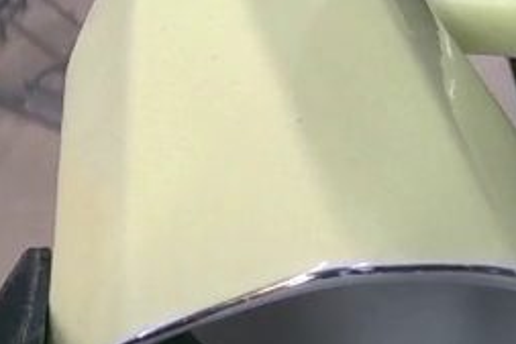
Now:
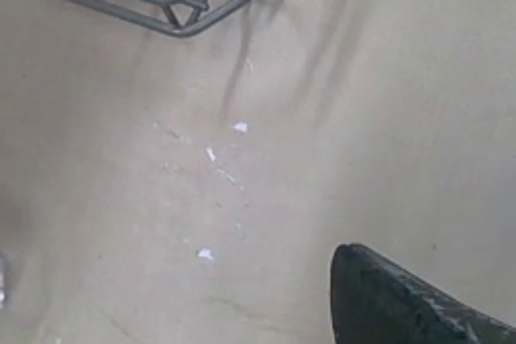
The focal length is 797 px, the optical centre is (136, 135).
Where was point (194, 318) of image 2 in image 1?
out of view
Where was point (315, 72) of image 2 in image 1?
hidden
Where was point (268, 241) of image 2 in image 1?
out of view
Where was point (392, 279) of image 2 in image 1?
on the gripper
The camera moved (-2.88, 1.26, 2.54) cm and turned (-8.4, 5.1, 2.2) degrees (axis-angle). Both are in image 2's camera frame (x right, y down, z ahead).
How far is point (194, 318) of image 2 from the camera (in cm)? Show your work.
In image 1: out of view, so can't triangulate
Depth by eye ≈ 40.7 cm
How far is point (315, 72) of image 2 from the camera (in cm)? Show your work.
In image 1: hidden, so can't triangulate
Depth by eye ≈ 43.0 cm
